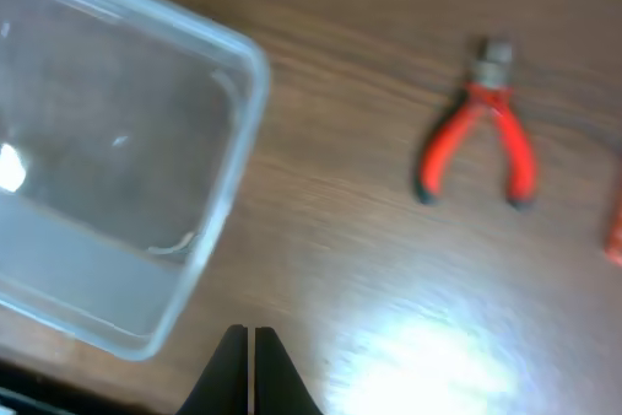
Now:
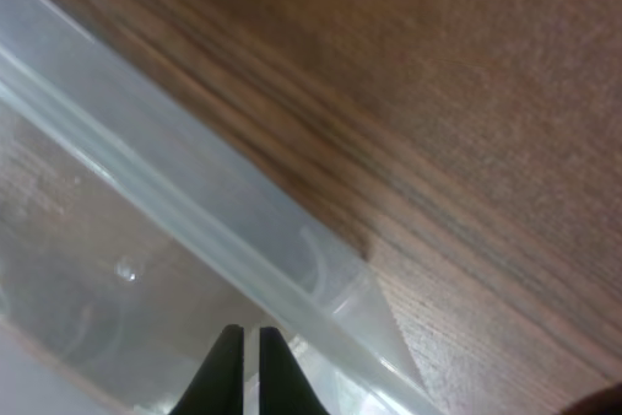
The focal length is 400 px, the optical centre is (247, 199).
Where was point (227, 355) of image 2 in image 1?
on the gripper
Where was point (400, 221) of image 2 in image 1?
[269, 47]
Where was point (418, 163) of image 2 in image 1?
[265, 8]
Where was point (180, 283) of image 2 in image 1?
[155, 137]
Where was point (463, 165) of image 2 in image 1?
[290, 0]
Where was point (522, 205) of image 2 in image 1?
[332, 12]
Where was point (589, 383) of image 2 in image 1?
[424, 115]
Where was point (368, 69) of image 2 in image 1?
out of view
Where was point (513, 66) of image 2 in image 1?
out of view
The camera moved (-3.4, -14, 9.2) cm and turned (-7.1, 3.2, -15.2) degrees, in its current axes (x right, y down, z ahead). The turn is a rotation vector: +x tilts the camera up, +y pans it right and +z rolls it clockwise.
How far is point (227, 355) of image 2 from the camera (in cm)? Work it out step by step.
Same point in image 1: it moves with the camera, so can't triangulate
Estimated depth ~ 8.0 cm
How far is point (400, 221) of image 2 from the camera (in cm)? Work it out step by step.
Same point in image 1: (269, 47)
Lens distortion: small
Without the rotation = (269, 47) rotated by (7.1, -3.2, 15.2) degrees = (295, -2)
Disparity in y = -2 - 221 = -223 px
Pixels from centre = -2 - 199 = -201 px
Depth = (focal length * move down - pixels from centre * move ahead) / disparity = (400 * (-14) - (-201) * 9.2) / (-223) = (-5600 - (-1849.2)) / (-223) = -3750.8 / (-223) = 16.8 cm
